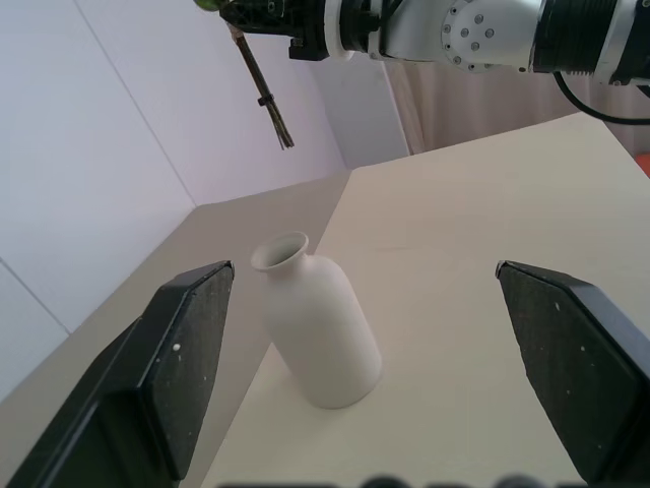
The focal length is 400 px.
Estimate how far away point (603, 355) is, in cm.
6.4
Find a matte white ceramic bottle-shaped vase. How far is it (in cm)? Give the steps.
Location: (317, 325)
Edges: (277, 236), (352, 403)
Size in the image = √((352 − 277)² + (403 − 236)²) = 183 px
Actual size ≈ 16.1 cm
Depth = focal length × actual size / size in the image = 400 × 16.1 / 183 = 35.2 cm
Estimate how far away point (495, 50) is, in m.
0.250
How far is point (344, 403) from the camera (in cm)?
35.1
